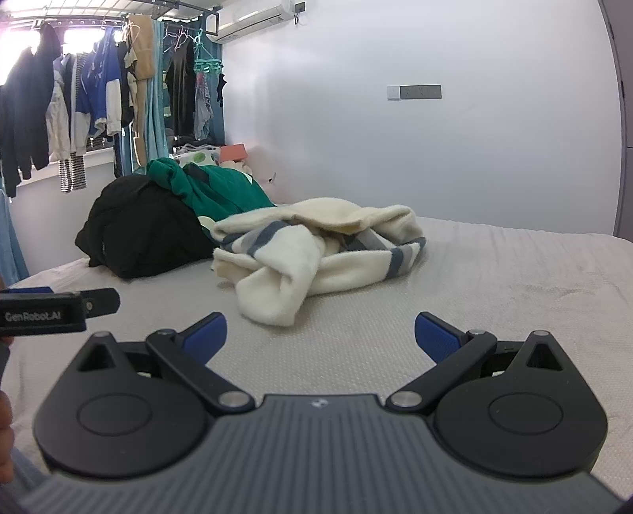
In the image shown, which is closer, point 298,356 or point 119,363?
point 119,363

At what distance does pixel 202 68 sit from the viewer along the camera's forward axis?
152.4cm

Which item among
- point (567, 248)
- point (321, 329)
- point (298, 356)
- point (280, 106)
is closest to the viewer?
point (298, 356)

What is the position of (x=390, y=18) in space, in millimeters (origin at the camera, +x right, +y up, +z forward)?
(426, 1374, 1345)

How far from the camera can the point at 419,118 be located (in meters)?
1.491

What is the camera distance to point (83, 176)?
1.285 metres

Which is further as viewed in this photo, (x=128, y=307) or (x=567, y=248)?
(x=567, y=248)

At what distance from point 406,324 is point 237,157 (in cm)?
188.8

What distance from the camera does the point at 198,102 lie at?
1562mm

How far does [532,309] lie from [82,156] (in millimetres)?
2025

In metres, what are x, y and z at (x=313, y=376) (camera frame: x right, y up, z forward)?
(-0.007, -0.150, 0.314)

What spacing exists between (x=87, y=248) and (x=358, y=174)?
150.9cm

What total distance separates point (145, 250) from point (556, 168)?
184.2 centimetres

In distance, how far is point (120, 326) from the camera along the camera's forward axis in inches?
15.55

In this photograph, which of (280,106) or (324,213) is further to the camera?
(280,106)

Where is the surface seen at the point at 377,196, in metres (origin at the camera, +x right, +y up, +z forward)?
(0.347, 0.299, 1.752)

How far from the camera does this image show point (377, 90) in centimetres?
155.0

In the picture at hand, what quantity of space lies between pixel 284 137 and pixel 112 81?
1.209m

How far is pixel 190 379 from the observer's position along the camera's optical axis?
62 millimetres

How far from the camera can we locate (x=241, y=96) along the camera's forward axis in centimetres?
200.6

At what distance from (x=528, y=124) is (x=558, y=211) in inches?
20.17

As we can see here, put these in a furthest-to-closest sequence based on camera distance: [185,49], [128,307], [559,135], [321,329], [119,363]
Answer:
1. [185,49]
2. [559,135]
3. [128,307]
4. [321,329]
5. [119,363]

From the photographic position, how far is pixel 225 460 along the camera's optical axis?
38 mm
